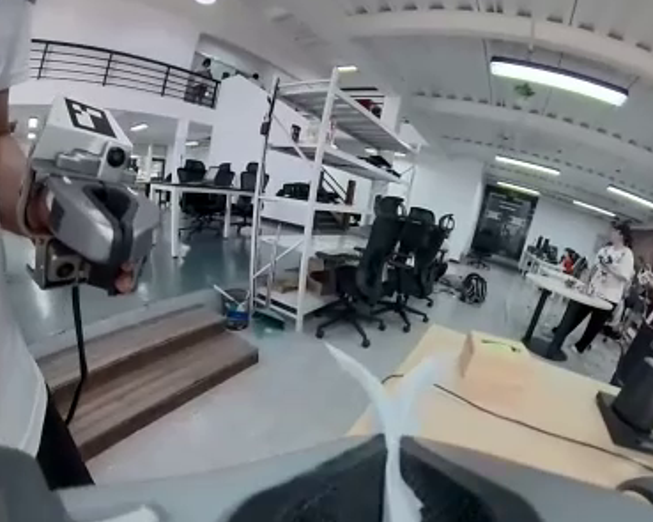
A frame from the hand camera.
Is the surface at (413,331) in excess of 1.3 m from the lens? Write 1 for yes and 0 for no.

1

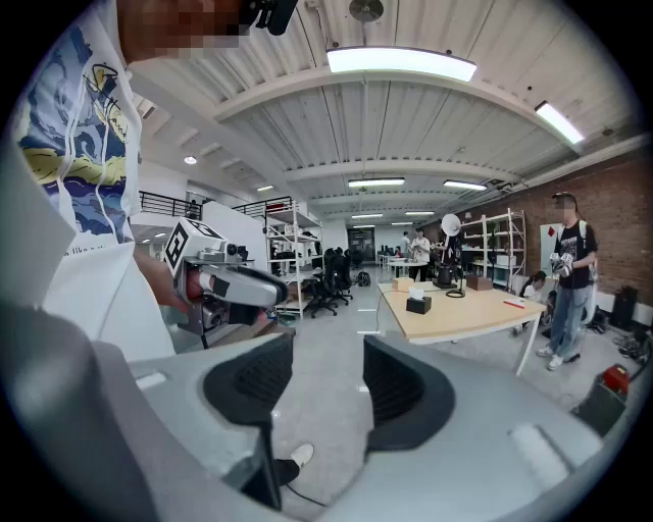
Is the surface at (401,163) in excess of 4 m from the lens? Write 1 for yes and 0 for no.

0

